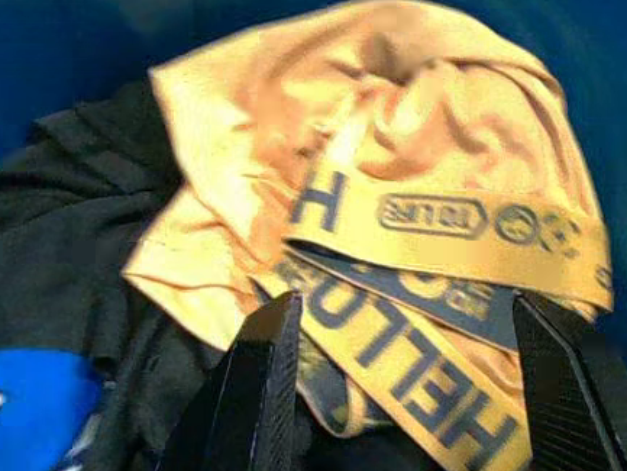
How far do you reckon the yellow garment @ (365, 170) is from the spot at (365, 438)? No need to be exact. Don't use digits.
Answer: Nine centimetres
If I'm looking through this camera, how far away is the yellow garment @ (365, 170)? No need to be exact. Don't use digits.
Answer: Twenty centimetres
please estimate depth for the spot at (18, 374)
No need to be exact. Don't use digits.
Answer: Nineteen centimetres
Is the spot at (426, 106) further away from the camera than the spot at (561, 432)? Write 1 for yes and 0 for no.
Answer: 1
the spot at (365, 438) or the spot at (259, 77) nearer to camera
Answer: The spot at (365, 438)
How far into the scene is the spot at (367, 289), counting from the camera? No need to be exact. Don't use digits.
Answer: Nineteen centimetres
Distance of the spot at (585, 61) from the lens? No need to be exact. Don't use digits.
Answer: Twenty centimetres
